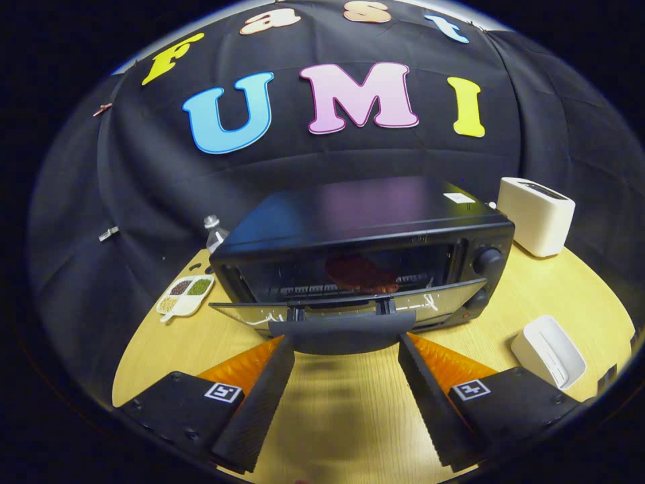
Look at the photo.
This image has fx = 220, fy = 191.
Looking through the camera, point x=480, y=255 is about 184 millimetres away.
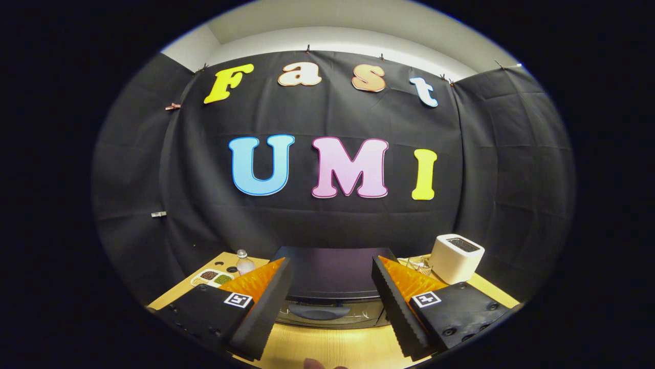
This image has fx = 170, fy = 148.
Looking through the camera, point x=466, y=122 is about 812 millimetres away.
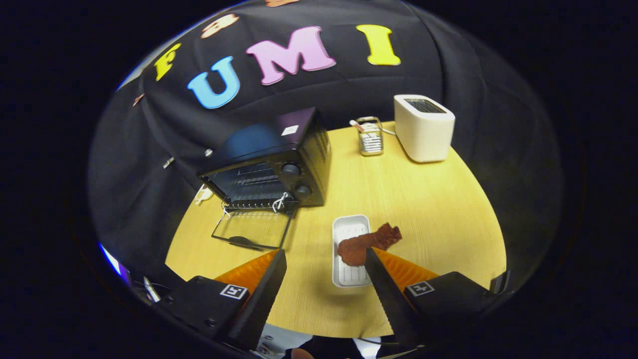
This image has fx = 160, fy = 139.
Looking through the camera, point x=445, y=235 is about 238 millimetres away.
